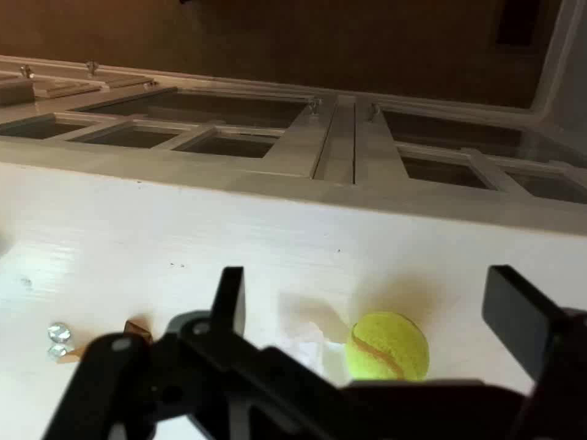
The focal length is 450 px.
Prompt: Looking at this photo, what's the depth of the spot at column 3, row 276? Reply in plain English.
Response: Judging by eye, the spot at column 3, row 276 is 40.4 centimeters from the camera.

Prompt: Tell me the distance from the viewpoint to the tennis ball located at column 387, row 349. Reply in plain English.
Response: The z-distance from the camera to the tennis ball located at column 387, row 349 is 32.6 centimeters.

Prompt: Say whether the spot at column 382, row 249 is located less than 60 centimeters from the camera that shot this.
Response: Yes

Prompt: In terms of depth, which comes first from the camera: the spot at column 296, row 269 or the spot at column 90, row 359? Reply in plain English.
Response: In the depth comparison of the spot at column 296, row 269 and the spot at column 90, row 359, the closer one is the spot at column 90, row 359.

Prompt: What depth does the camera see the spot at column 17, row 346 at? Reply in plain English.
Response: From the lens, the spot at column 17, row 346 is about 43.4 centimeters away.

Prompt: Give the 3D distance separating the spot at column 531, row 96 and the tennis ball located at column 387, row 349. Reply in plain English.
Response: In the real scene, the spot at column 531, row 96 and the tennis ball located at column 387, row 349 are separated by 118.4 centimeters, point to point.

